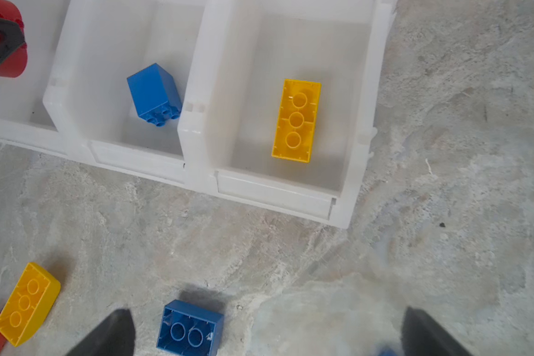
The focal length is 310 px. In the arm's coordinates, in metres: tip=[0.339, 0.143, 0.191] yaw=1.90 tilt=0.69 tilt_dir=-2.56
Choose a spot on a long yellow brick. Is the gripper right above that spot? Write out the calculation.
Long yellow brick: at (296, 120)
Spot straight below the gripper: (308, 256)
Offset right in the picture ~ -0.005 m
Offset up in the picture ~ 0.106 m
Picture right, in the arm's axes = (cos(yaw), sin(yaw)) = (cos(1.90), sin(1.90)) = (-0.323, 0.946)
Picture up, in the arm's axes = (-sin(yaw), cos(yaw)) = (-0.946, -0.323)
Move = offset right * picture right + offset up * picture up = -0.005 * (-0.323, 0.946) + 0.106 * (-0.946, -0.323) = (-0.099, -0.039) m
New position = tip + move = (0.339, 0.143) + (-0.099, -0.039) = (0.240, 0.104) m
Distance to move = sqrt((-0.099)**2 + (-0.039)**2) = 0.106 m
Lined up (within 0.02 m)? 0.106 >= 0.02, so no
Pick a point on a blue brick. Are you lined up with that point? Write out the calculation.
Blue brick: at (153, 93)
Spot straight below the gripper: (308, 256)
Offset right in the picture ~ -0.131 m
Offset up in the picture ~ 0.134 m
Picture right, in the arm's axes = (cos(yaw), sin(yaw)) = (cos(1.90), sin(1.90)) = (-0.323, 0.946)
Picture up, in the arm's axes = (-sin(yaw), cos(yaw)) = (-0.946, -0.323)
Move = offset right * picture right + offset up * picture up = -0.131 * (-0.323, 0.946) + 0.134 * (-0.946, -0.323) = (-0.084, -0.167) m
New position = tip + move = (0.339, 0.143) + (-0.084, -0.167) = (0.255, -0.024) m
Distance to move = sqrt((-0.084)**2 + (-0.167)**2) = 0.187 m
Lined up (within 0.02 m)? 0.187 >= 0.02, so no
